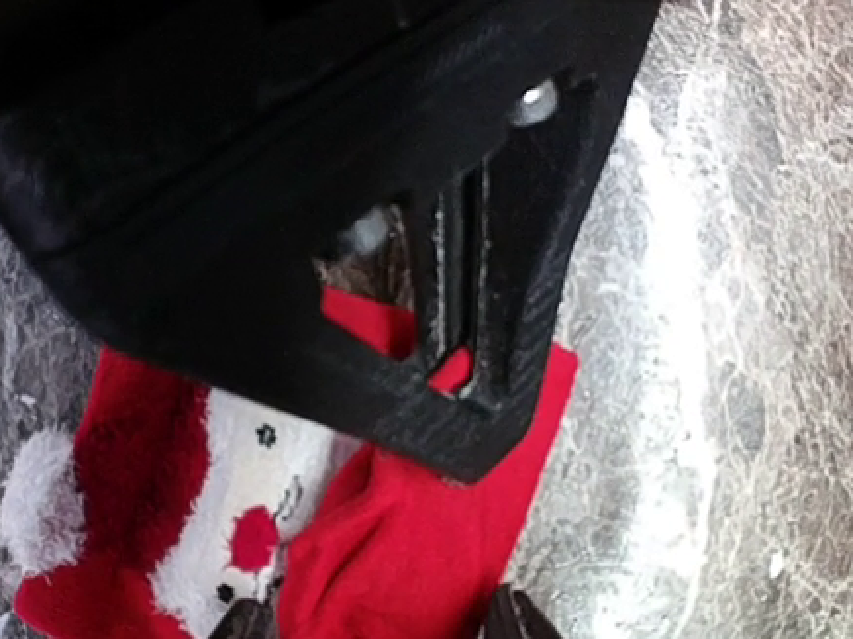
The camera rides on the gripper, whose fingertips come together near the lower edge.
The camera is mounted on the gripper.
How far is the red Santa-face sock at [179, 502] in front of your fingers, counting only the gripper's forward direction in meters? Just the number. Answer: 0.02
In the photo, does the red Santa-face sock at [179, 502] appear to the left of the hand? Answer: yes
